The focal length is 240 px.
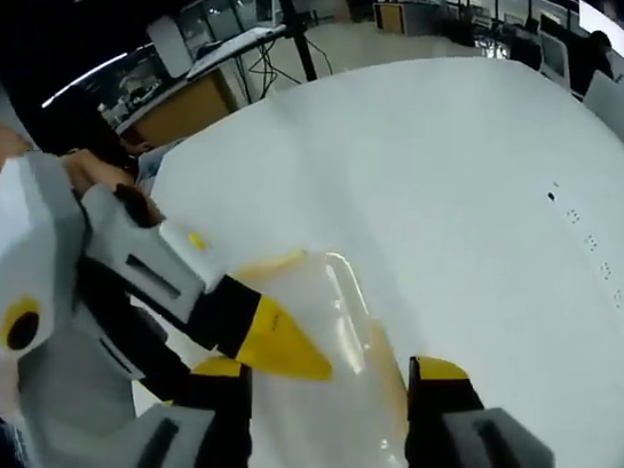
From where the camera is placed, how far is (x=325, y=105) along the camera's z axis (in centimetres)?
39.9

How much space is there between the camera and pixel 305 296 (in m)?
0.213

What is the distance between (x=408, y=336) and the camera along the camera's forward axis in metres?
0.170

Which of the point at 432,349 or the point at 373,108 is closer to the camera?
the point at 432,349

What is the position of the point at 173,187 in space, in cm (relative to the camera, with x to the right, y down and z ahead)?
(-25.8, -8.8, 39.0)

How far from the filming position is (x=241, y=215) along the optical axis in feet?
0.959

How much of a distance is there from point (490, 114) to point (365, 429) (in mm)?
478

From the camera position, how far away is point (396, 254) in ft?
0.696

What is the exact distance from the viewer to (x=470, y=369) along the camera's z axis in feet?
0.455

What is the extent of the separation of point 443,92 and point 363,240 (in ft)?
1.223

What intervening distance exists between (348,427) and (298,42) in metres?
0.876

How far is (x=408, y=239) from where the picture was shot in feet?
0.712

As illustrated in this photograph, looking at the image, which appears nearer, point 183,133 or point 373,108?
point 373,108

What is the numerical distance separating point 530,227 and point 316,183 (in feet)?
0.853

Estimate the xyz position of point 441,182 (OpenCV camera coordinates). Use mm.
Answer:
(147, -60, 243)

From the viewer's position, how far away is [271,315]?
92 millimetres

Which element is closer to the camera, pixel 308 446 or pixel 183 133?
pixel 308 446

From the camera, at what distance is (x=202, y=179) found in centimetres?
37.0

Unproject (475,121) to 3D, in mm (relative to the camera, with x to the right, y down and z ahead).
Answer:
(259, -185, 291)

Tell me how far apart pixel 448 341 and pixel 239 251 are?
0.227m

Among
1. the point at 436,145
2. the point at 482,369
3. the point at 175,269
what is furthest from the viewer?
the point at 436,145

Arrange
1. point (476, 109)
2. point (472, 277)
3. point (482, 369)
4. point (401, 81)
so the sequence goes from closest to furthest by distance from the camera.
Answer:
point (482, 369) → point (472, 277) → point (476, 109) → point (401, 81)

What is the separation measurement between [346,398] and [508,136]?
0.412 metres
